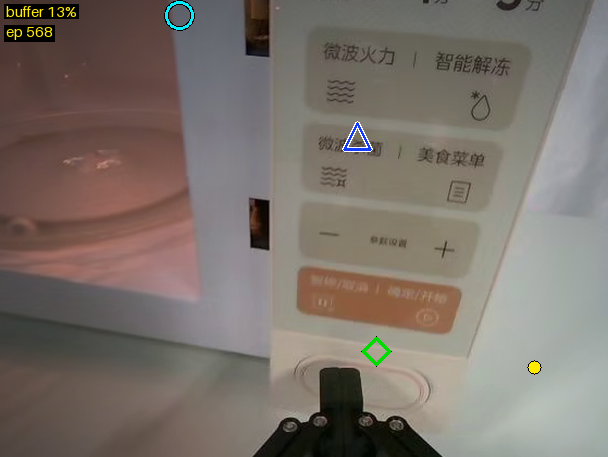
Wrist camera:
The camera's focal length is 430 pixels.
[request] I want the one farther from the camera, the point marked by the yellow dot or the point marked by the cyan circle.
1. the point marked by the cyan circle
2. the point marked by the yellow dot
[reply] 2.
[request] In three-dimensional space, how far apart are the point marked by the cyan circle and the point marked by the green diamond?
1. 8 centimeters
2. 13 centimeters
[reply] 2.
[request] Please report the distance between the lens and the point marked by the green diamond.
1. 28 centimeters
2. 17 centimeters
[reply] 2.
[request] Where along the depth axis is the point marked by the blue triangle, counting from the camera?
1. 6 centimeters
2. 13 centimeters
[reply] 2.
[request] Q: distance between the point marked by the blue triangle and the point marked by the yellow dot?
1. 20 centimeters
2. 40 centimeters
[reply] 1.
